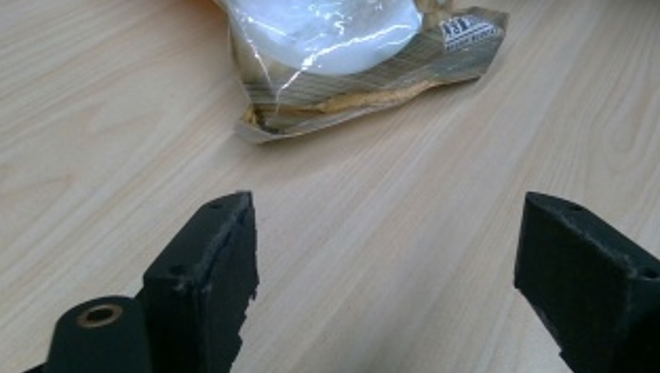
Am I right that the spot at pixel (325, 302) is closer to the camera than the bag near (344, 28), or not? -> Yes.
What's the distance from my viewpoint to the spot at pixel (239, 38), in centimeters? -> Approx. 17.9 cm.
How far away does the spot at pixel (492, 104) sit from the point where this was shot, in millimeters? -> Approx. 208 mm.
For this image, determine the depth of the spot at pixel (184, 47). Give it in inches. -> Approx. 8.5 in.
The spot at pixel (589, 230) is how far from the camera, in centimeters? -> Approx. 7.9 cm.
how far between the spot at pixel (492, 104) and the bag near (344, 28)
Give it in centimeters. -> Approx. 7.6 cm.
